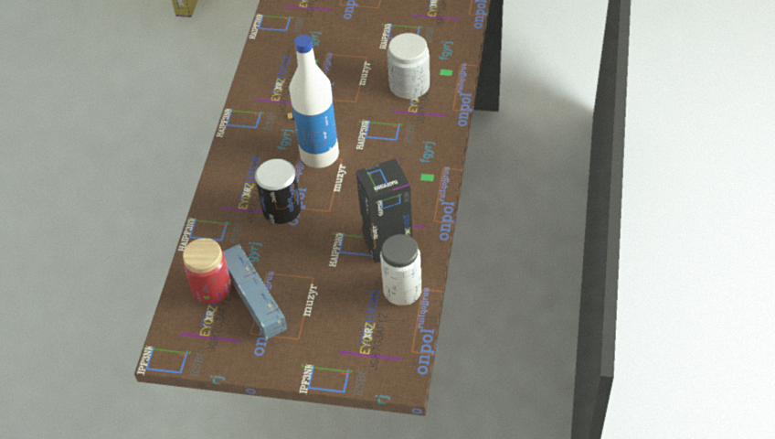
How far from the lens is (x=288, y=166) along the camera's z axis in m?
2.099

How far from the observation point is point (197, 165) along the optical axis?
3.143 metres

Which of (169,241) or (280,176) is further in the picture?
(169,241)

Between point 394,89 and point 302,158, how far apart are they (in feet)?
0.814

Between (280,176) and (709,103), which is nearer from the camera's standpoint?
(280,176)

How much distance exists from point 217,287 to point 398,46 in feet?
2.030

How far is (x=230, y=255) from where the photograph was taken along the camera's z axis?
2.069 meters

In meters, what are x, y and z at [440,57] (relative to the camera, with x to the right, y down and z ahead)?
(0.111, -0.341, 2.412)

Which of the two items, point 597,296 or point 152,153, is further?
point 152,153

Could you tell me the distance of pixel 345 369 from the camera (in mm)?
1958

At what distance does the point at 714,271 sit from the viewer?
9.331 feet

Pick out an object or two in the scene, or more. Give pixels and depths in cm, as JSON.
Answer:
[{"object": "box", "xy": [254, 293], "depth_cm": 201.6}]

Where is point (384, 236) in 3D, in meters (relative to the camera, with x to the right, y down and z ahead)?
(-0.006, 0.030, 2.039)

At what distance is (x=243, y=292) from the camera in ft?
6.621

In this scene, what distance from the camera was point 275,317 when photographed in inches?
78.02

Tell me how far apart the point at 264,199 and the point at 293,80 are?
0.224m

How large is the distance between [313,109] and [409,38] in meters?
0.299

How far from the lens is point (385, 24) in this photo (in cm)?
248.2
